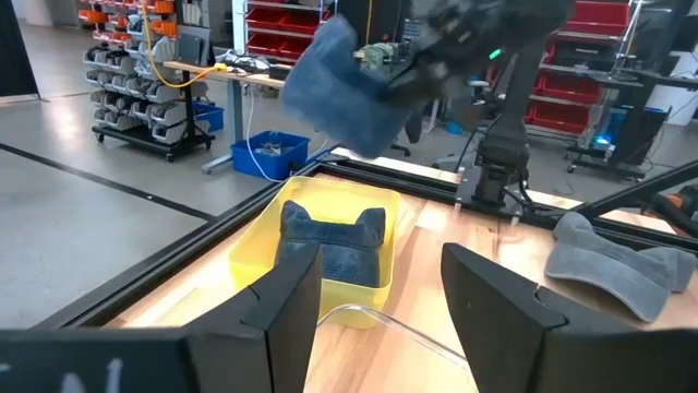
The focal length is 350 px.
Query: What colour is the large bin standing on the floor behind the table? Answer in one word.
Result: Blue
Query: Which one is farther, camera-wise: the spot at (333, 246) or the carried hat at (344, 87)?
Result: The carried hat
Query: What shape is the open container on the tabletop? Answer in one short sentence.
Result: It is roughly rectangular with rounded corners.
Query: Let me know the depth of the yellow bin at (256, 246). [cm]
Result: Roughly 44 cm
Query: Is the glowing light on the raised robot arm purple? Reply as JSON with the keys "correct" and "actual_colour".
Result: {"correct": false, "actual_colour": "green"}
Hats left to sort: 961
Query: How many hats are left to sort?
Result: 961 hats
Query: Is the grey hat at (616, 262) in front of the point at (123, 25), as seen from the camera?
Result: Yes
